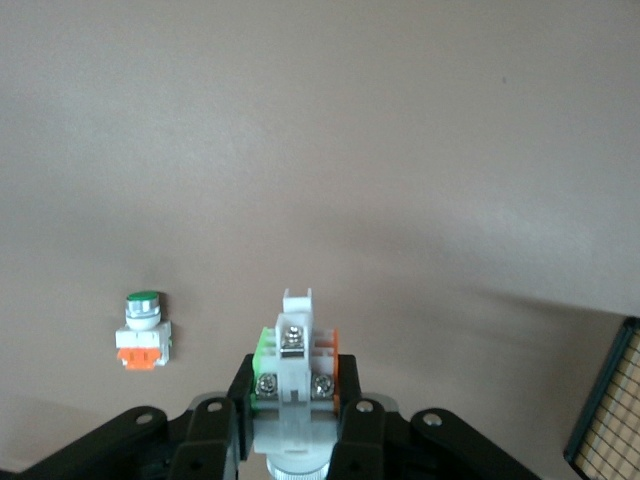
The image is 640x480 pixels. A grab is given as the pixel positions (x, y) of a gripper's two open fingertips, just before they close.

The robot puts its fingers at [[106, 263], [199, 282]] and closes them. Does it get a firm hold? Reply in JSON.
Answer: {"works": false, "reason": "misses"}

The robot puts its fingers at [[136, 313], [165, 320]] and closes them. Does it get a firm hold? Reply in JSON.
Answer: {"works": false, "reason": "too_narrow"}

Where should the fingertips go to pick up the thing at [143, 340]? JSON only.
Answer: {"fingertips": [[116, 325], [180, 325]]}

